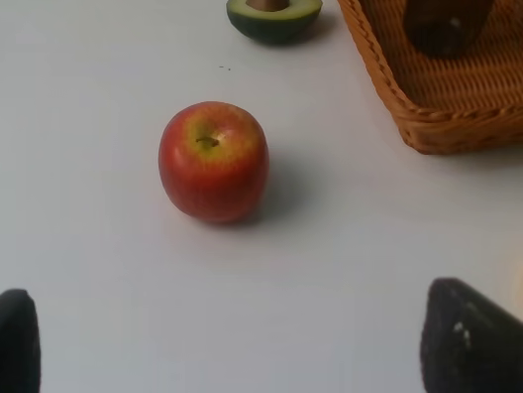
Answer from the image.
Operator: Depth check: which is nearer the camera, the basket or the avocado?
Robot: basket
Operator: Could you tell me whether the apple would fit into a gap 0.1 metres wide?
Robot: yes
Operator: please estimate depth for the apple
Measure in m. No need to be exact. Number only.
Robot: 0.39
